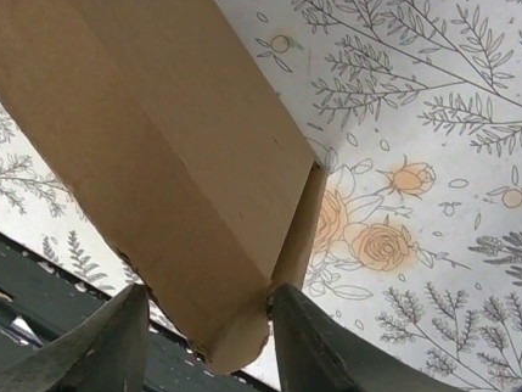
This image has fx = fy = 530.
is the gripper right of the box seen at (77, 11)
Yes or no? Yes.
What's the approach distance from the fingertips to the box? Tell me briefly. Still 3.0cm.
